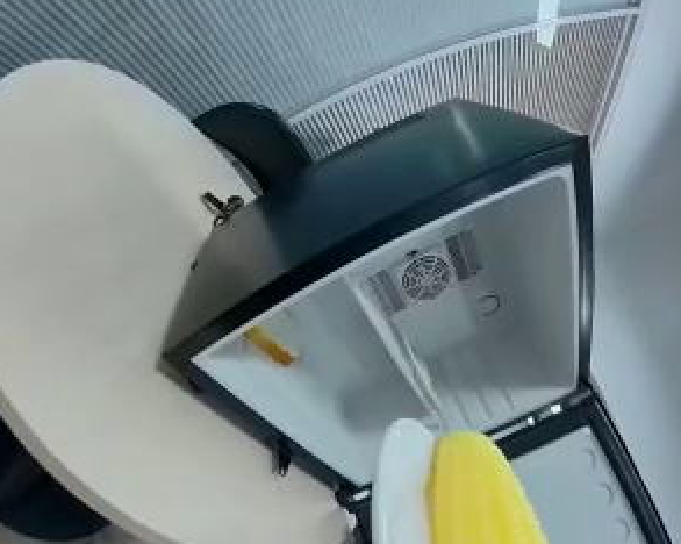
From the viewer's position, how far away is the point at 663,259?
240.1 cm

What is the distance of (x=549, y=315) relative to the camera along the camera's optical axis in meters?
0.453

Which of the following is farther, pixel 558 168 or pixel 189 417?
pixel 189 417

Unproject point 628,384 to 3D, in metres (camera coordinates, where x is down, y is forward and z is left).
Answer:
(0.719, 2.090, -2.237)

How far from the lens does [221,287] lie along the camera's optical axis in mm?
381

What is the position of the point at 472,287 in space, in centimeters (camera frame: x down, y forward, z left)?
(1.8, 59.0, -22.6)

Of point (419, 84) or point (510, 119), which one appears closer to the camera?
point (510, 119)

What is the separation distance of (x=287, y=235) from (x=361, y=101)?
112.5cm

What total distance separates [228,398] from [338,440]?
236 millimetres

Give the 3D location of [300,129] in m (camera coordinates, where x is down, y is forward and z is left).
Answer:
(-0.525, 1.359, 0.149)

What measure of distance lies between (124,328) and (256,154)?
72.8 centimetres

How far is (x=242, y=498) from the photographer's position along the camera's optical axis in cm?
33.4

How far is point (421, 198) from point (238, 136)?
766mm

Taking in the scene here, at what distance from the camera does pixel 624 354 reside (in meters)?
2.215

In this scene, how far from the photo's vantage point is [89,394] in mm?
262

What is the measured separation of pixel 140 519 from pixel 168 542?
0.122 feet

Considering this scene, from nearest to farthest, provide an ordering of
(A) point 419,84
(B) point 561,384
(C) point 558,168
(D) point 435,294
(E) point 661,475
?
(C) point 558,168 < (B) point 561,384 < (D) point 435,294 < (A) point 419,84 < (E) point 661,475

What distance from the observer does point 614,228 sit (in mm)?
2586

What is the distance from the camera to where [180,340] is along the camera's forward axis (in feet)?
1.110

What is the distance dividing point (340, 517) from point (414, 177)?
511 millimetres

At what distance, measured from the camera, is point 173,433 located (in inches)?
12.41

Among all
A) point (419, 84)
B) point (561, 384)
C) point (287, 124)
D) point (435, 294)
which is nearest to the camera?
point (561, 384)

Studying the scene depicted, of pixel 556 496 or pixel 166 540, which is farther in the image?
pixel 556 496
